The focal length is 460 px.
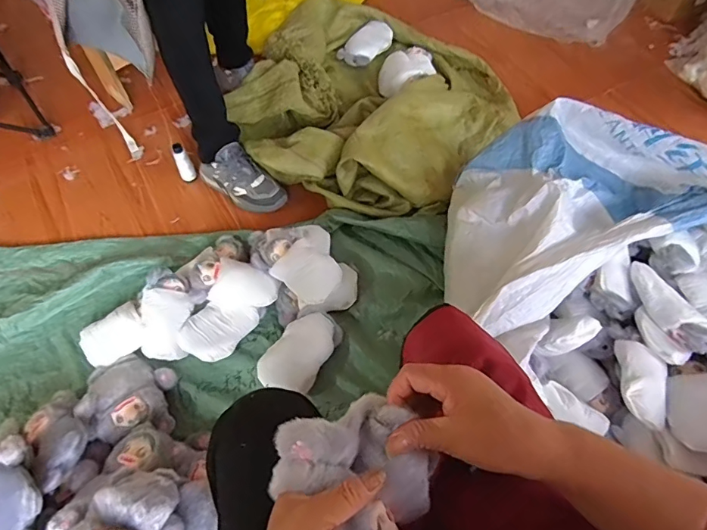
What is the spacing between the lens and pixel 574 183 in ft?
2.835

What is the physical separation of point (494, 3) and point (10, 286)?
1620 millimetres

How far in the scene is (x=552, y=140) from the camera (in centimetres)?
87.6

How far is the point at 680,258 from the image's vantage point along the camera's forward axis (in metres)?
0.842

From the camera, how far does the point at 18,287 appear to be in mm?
1009

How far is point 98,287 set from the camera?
1.009m

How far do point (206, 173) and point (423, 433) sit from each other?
96.6 cm

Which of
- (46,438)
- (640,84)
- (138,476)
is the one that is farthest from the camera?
(640,84)

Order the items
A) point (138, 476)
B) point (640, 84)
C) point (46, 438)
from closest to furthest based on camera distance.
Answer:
point (138, 476) → point (46, 438) → point (640, 84)

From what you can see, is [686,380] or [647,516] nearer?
[647,516]

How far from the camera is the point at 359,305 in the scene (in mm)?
992

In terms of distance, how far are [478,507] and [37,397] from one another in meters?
0.877

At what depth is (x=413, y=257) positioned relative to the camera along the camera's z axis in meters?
1.038

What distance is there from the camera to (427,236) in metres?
1.051

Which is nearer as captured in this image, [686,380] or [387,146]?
[686,380]

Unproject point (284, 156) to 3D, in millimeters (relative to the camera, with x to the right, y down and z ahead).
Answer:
(-155, -244, 1022)

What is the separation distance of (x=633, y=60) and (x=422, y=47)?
68.1 cm

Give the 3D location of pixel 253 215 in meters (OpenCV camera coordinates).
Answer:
(-0.250, -0.125, 1.147)

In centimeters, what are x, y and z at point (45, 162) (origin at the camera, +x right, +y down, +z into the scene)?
(-82.5, -27.4, 121.9)

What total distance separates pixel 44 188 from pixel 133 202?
24.4 cm

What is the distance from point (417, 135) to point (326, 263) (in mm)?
375

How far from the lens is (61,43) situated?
39.50 inches

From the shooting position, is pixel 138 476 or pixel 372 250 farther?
pixel 372 250
